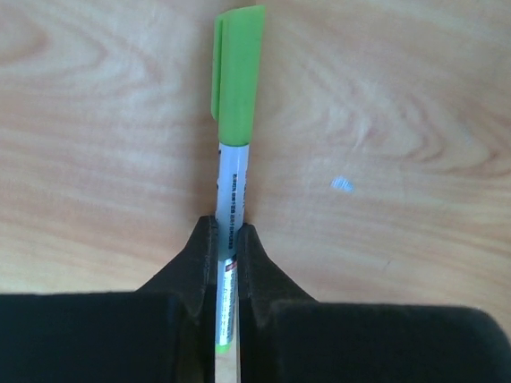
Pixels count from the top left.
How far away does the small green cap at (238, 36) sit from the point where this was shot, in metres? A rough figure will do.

About 0.11 metres.

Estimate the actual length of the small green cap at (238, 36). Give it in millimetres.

About 40 millimetres.

